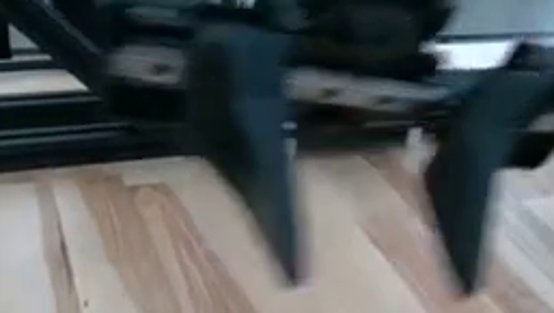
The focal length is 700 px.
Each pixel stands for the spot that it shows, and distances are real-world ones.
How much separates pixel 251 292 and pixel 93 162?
0.16 m

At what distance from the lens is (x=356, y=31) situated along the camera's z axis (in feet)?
0.81

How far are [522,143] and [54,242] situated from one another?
26.0 centimetres

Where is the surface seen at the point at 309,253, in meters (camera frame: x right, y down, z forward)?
(0.019, 0.058, 0.415)

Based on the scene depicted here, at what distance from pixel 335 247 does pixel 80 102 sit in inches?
8.44

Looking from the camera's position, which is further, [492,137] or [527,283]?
[527,283]

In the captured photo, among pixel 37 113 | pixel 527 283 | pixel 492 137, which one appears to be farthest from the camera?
pixel 37 113

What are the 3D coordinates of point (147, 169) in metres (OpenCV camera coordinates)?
(-0.087, 0.010, 0.480)

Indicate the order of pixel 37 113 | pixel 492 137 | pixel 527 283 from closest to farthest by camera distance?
1. pixel 492 137
2. pixel 527 283
3. pixel 37 113

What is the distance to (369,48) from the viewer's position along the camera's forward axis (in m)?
0.25

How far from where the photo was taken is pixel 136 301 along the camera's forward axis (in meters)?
0.36

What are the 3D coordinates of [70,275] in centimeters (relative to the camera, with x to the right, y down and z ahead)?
(-11.2, 6.5, 37.7)

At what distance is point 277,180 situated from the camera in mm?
212

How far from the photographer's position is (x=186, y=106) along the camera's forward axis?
247mm

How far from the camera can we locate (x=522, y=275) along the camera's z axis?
420mm

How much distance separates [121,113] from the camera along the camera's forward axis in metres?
0.26

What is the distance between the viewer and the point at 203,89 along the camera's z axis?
232 mm

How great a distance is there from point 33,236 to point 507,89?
28.0cm

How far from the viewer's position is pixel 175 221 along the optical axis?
43.0 centimetres

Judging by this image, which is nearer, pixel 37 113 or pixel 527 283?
pixel 527 283

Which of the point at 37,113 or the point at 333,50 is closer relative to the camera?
the point at 333,50

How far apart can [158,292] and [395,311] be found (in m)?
0.13

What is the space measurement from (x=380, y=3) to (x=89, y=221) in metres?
0.25
